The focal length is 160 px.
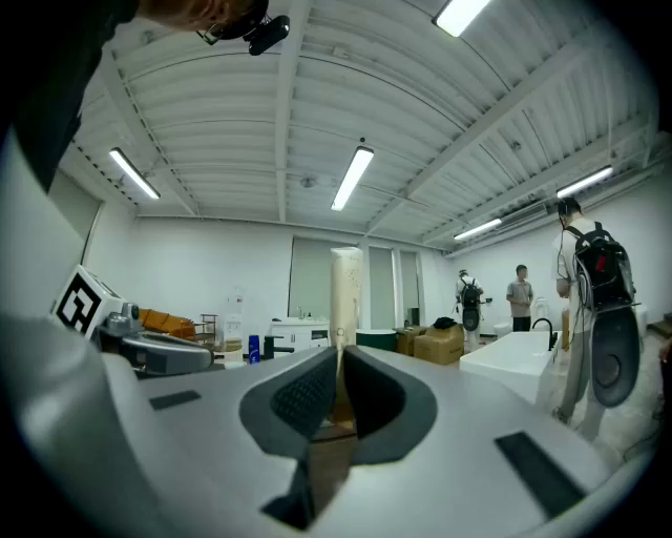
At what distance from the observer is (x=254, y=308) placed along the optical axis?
9.317 feet

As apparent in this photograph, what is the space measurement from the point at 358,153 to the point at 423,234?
11.208 ft

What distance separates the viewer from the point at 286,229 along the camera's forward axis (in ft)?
11.229

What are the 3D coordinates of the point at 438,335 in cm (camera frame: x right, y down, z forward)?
(178.8, 126.7, 253.2)

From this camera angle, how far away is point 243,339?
2600 millimetres

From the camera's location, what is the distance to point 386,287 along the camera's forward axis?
3.942 m

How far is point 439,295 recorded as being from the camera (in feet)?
14.015

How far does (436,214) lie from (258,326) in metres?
4.349

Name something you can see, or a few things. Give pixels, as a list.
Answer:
- tube [345, 294]

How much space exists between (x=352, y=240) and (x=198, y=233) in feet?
11.695

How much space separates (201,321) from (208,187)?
2.504 m

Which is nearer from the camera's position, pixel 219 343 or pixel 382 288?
pixel 219 343

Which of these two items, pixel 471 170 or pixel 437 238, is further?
pixel 437 238

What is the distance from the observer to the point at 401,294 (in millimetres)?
3923

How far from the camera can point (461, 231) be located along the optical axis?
11.481 ft

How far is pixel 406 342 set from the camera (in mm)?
2892

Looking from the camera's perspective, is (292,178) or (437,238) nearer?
(292,178)

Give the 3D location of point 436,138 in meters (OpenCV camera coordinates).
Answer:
(1.143, -1.558, 1.426)
